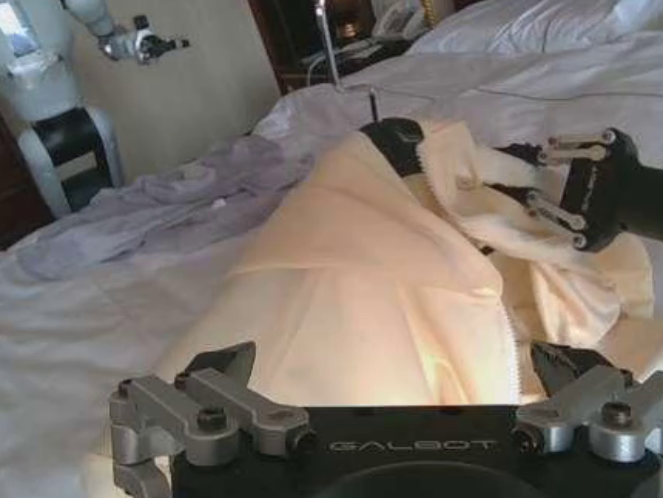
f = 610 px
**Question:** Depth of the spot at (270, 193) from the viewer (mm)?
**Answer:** Looks like 1176 mm.

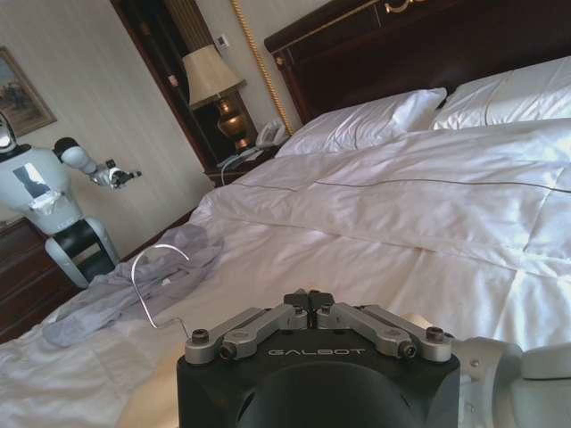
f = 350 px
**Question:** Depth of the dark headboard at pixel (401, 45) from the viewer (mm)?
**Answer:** Looks like 1607 mm.

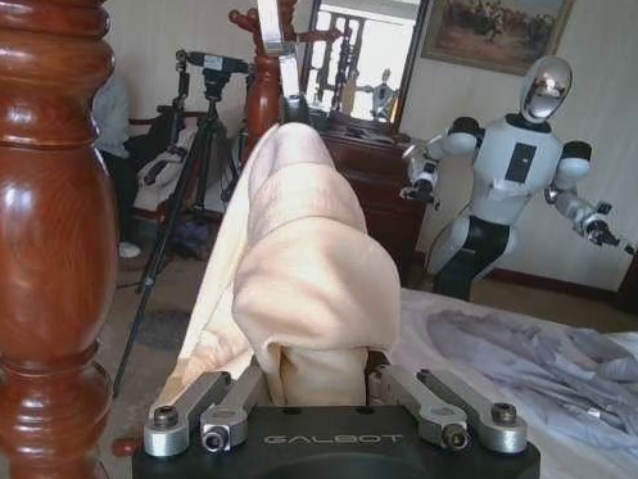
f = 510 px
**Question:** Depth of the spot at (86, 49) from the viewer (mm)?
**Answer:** Looks like 229 mm.

